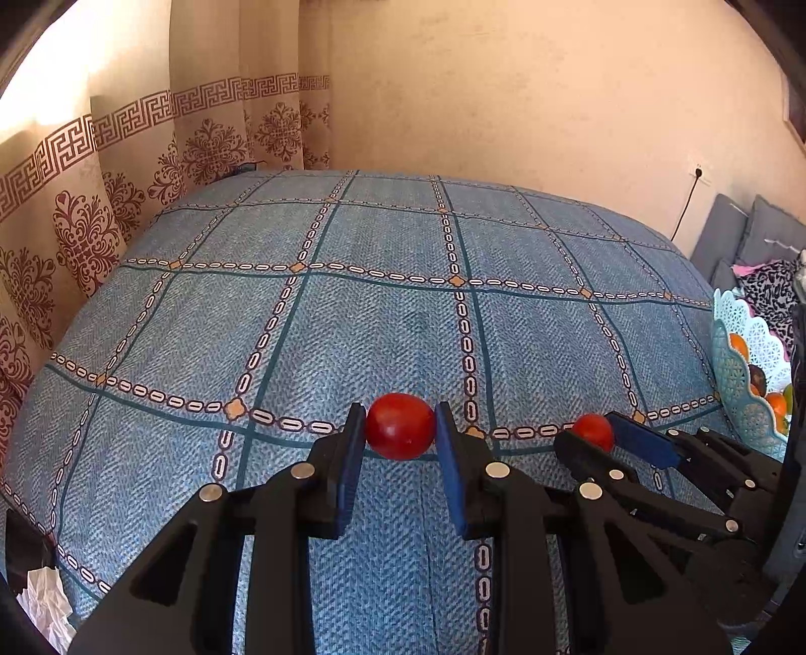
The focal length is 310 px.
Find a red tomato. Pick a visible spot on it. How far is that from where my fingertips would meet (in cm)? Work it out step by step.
Where the fingertips would meet: pixel (399, 413), depth ≈ 13.1 cm
Red tomato: pixel (401, 423), depth ≈ 11.0 cm
Forward = object depth − fingertip depth = 11.0 − 13.1 = -2.1 cm
Right of the fingertips ≈ 0.1 cm
Down from the fingertips ≈ -0.1 cm
Straight-line distance = √(forward² + right² + down²) = √((-2.1)² + 0.1² + (-0.1)²) = 2.1 cm
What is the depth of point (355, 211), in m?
0.30
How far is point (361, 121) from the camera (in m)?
0.86
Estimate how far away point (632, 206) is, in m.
0.92
